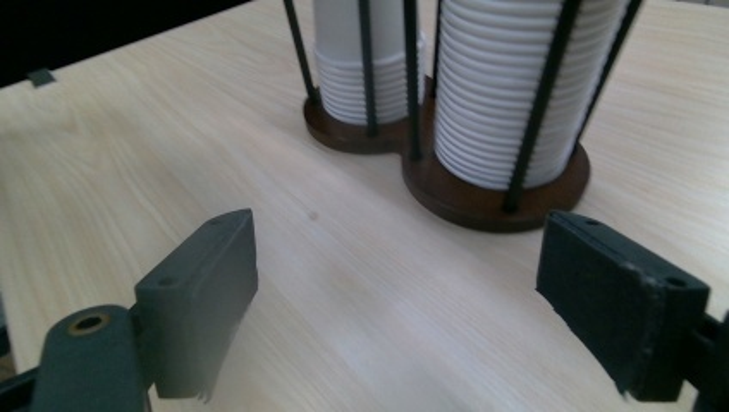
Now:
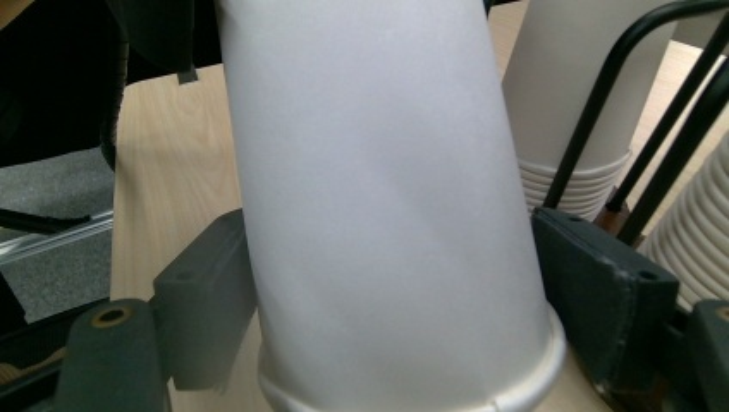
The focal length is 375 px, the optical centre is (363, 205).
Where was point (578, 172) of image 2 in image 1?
[378, 61]
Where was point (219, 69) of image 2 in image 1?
[77, 69]
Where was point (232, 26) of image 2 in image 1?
out of view
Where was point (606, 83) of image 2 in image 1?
out of view
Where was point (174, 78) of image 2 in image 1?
[27, 84]
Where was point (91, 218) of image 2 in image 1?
out of view
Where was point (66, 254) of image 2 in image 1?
out of view
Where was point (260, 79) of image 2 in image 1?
out of view
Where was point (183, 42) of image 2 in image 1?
moved
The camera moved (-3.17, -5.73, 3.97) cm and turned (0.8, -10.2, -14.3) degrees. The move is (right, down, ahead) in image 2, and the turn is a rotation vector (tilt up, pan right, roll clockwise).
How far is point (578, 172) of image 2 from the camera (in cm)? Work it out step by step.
In image 1: (378, 61)
Lens distortion: small
Without the rotation = (378, 61) rotated by (-0.8, 10.2, 14.3) degrees = (481, 79)
Shift in x = 481 − 578 = -97 px
Pixels from centre = 481 − 363 = 118 px
Depth = (focal length × move right − pixels from centre × move ahead) ÷ shift = (375 × (-3.17) − 118 × 3.97) ÷ (-97) = (-1188.75 − 468.46) ÷ (-97) = -1657.21 ÷ (-97) = 17.1 cm
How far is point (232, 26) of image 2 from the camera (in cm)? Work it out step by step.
In image 1: out of view, so can't triangulate
Estimated depth ≈ 6.3 cm
